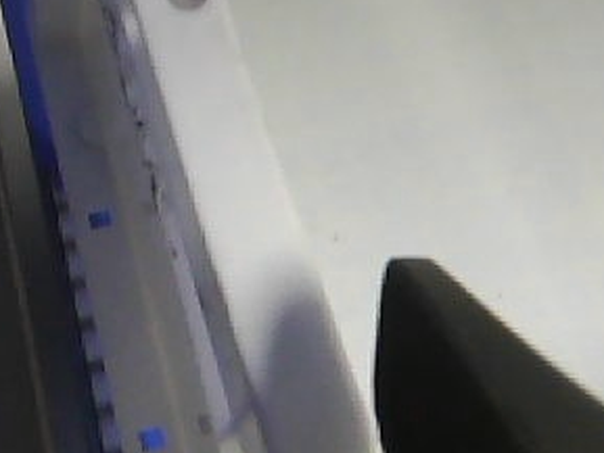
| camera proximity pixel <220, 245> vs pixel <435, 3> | pixel <220, 245> |
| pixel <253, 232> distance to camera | 15 centimeters |
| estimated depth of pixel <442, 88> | 41 centimeters |
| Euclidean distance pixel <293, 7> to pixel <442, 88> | 7 centimeters |
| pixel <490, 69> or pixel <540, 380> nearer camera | pixel <540, 380> |
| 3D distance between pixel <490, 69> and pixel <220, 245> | 29 centimeters |
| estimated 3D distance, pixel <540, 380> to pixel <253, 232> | 5 centimeters |
